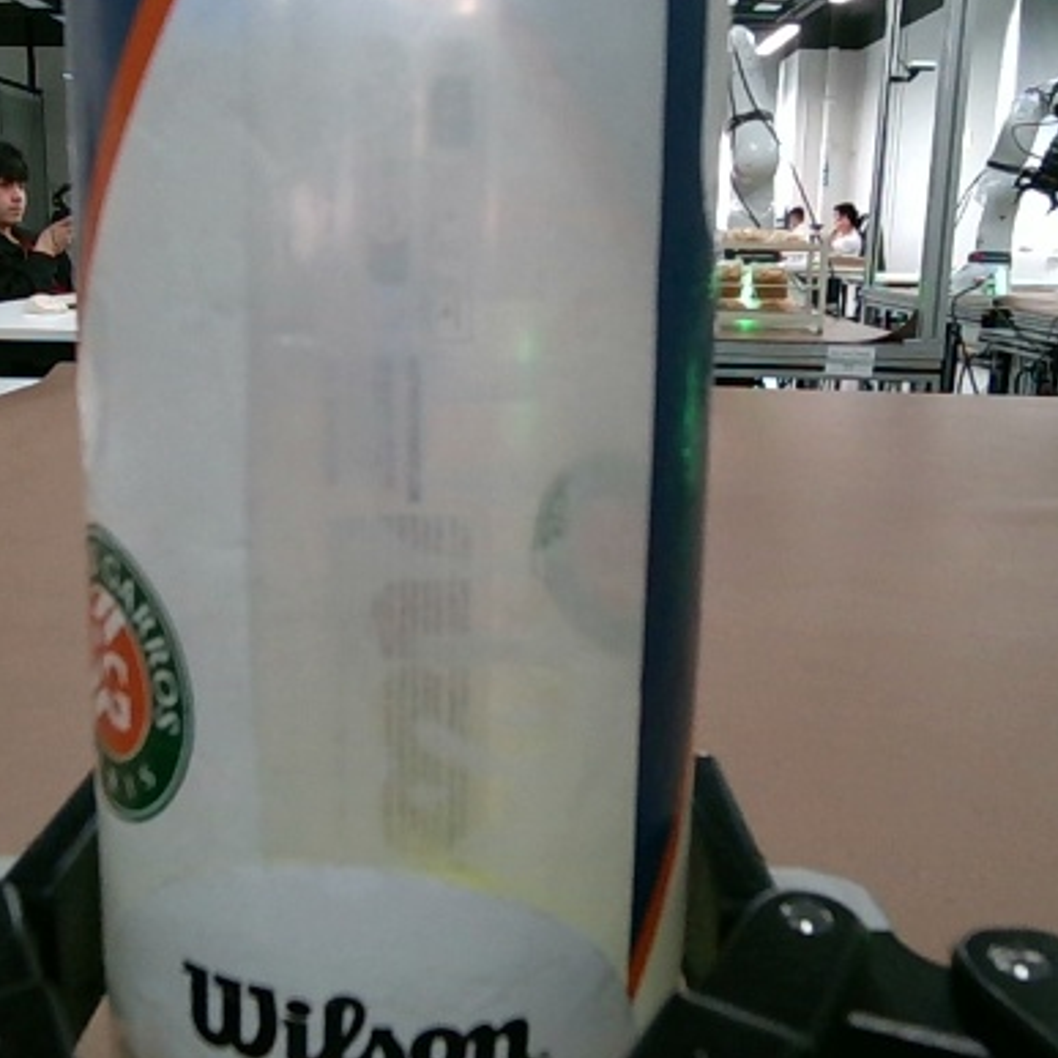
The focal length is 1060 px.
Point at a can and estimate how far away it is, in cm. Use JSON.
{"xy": [395, 9], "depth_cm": 8.9}
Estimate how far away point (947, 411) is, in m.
1.028
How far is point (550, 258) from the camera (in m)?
0.096
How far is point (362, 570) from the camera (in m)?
0.098
